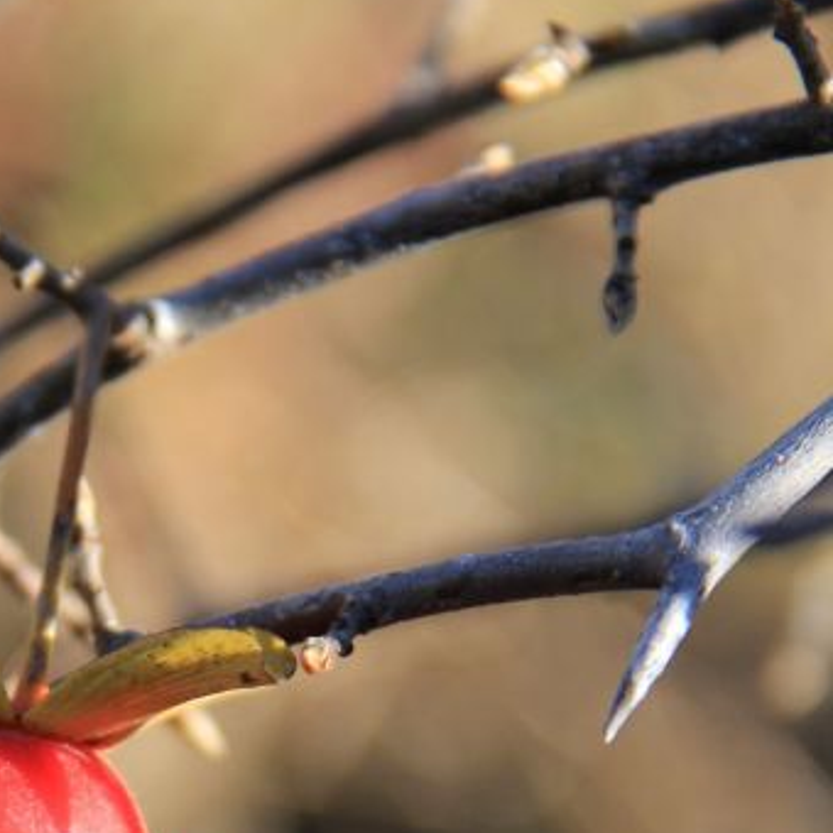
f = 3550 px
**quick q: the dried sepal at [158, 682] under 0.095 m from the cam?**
nope

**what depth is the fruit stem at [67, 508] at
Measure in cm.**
18.8 cm

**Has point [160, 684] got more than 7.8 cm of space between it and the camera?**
yep

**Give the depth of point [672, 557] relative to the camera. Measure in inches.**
6.6 in

